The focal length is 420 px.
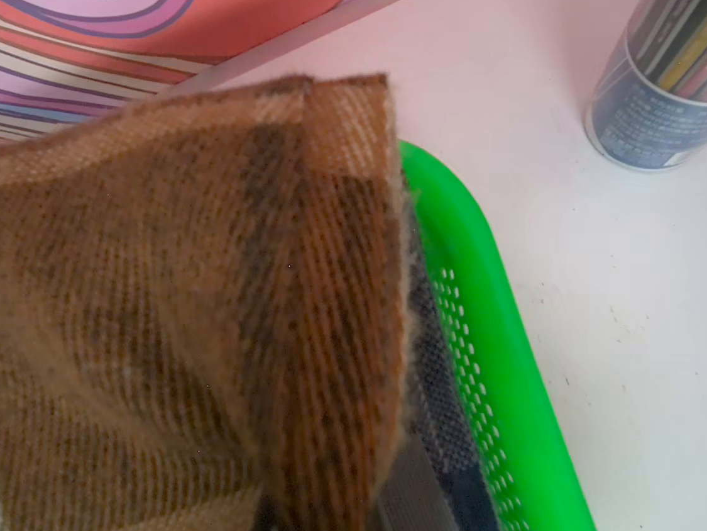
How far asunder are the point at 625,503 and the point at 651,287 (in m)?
0.10

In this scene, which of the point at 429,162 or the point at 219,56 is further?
the point at 219,56

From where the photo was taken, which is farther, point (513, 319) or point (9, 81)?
point (9, 81)

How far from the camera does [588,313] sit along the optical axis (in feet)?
0.81

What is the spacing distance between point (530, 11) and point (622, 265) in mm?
175

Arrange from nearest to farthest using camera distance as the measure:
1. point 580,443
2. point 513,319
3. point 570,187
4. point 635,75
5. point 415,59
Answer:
point 513,319
point 635,75
point 580,443
point 570,187
point 415,59

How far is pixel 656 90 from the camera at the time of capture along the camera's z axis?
198mm

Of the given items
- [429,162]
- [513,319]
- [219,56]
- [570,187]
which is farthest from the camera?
[219,56]

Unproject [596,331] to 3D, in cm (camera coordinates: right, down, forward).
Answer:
(13.4, 3.3, 24.6)

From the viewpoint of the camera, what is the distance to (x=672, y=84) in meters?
0.19

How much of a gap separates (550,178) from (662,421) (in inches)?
5.27

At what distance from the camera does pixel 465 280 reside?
0.555 ft

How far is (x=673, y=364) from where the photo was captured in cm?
23.6

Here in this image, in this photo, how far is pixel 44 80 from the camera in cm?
32.9

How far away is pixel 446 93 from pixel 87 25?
10.88 inches

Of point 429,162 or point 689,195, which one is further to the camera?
point 689,195

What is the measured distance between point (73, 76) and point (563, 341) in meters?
0.41

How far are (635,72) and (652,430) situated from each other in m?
0.17

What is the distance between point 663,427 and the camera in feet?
0.76

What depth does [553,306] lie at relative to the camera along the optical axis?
0.25m

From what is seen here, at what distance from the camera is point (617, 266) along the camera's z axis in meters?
0.25

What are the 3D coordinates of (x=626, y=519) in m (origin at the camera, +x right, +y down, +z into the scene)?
(0.135, 0.116, 0.228)

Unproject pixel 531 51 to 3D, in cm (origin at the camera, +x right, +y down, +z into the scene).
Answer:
(12.2, -13.8, 28.6)
